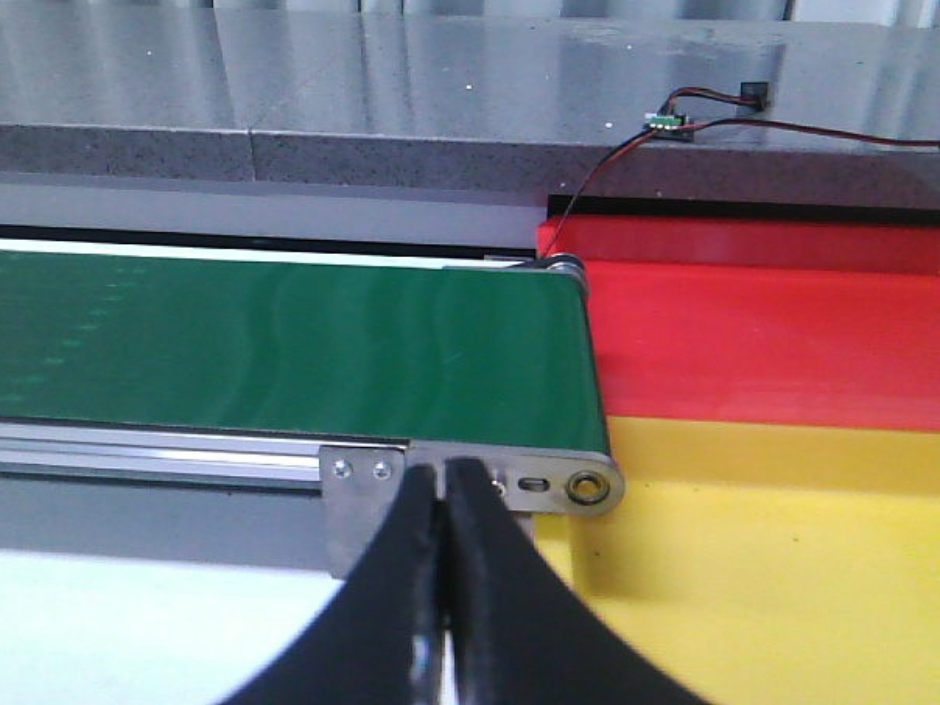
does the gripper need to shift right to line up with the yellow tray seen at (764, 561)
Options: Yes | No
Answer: Yes
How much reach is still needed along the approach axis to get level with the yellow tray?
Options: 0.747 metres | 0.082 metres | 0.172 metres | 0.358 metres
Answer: 0.172 metres
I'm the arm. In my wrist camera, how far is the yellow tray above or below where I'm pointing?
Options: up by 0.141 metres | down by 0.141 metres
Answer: down by 0.141 metres
